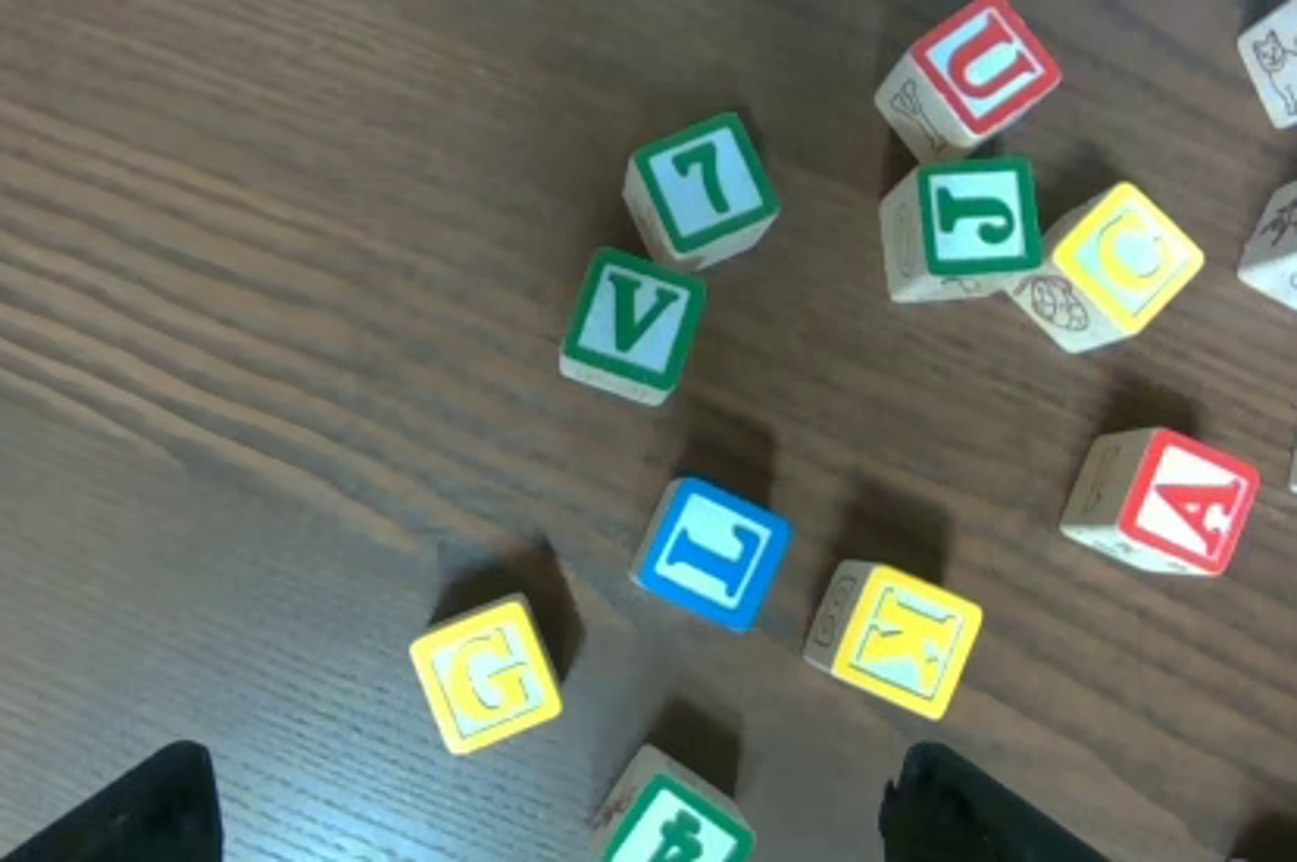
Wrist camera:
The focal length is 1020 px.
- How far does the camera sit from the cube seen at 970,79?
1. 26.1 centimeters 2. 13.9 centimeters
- 1
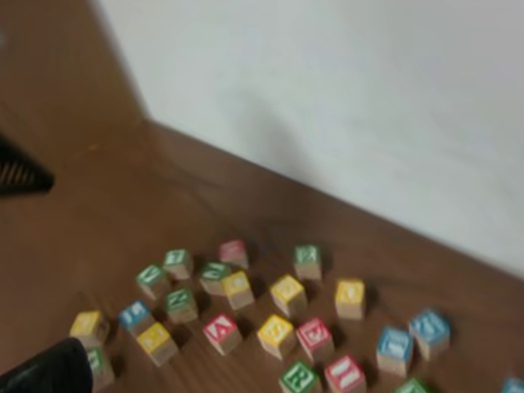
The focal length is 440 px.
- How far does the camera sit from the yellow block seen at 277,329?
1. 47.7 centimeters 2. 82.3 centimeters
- 1
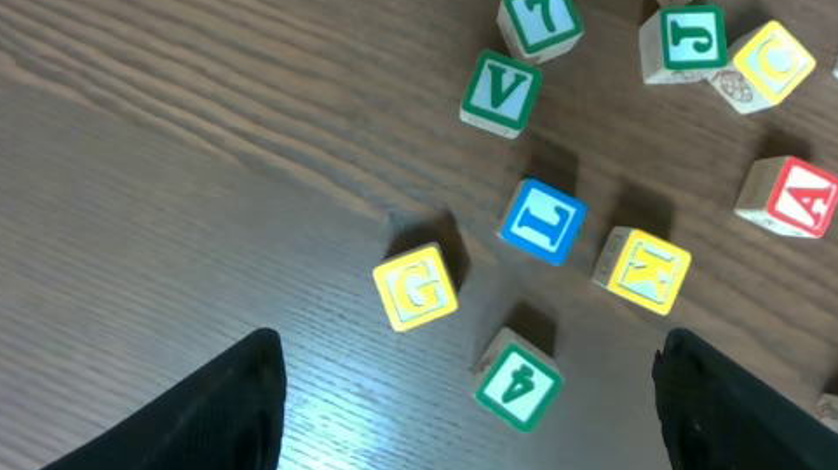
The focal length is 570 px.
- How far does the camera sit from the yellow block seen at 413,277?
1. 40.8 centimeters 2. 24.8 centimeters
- 2
